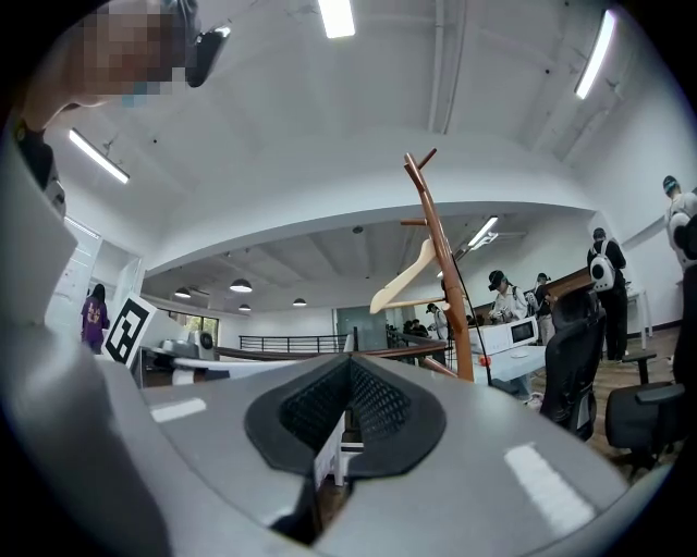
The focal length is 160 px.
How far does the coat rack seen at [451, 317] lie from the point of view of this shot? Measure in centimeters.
27.8cm.
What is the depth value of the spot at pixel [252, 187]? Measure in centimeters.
183.6cm.
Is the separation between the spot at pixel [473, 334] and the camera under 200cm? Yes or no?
Yes.
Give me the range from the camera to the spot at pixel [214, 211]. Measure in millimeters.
1852mm.
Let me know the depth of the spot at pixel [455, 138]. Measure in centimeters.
156.8cm.
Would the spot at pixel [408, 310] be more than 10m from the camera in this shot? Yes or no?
No.
